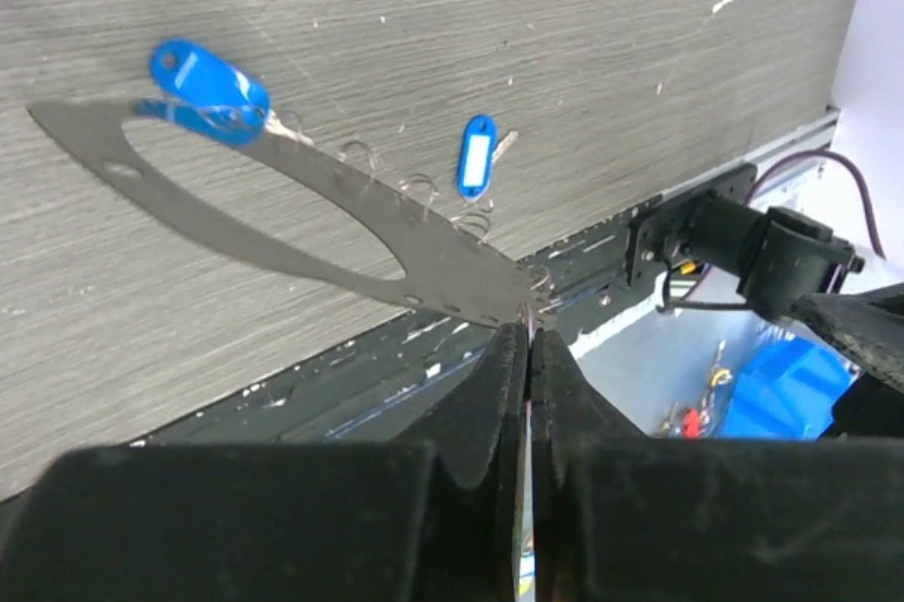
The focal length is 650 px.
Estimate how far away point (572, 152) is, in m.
0.45
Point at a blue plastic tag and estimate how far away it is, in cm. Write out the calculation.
Position in the image: (481, 128)
Endpoints: (469, 200), (484, 116)
Apparent span = √((484 − 469)² + (200 − 116)²) = 85 px
Actual span ≈ 5.1 cm
Distance from the camera = focal length × actual span / apparent span = 650 × 5.1 / 85 = 39.0 cm
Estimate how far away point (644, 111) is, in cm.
49.5
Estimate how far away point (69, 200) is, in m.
0.24
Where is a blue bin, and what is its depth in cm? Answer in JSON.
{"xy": [808, 365], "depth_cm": 96.5}
